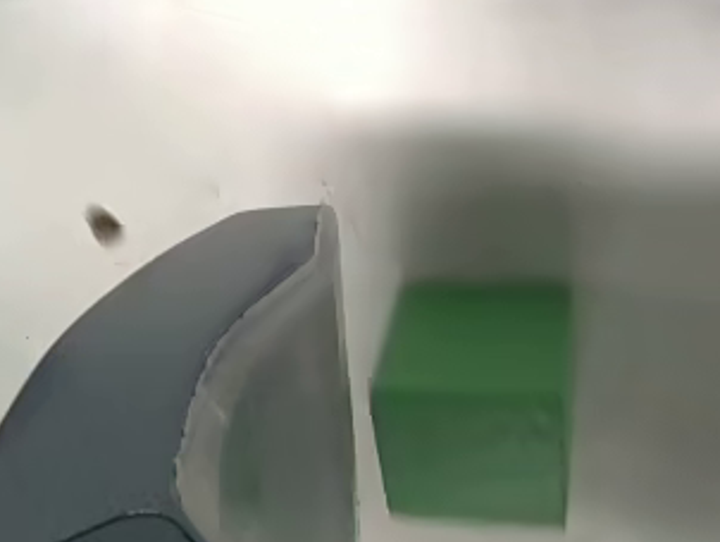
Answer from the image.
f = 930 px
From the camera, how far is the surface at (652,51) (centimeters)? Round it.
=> 18 cm from the camera.
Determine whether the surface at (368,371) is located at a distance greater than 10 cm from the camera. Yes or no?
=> Yes
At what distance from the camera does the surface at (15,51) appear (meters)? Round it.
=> Its depth is about 0.21 m.
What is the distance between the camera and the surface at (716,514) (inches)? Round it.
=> Maybe 10 in.
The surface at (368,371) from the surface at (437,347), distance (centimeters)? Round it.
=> 5 cm or so.
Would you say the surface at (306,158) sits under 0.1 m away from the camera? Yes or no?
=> No
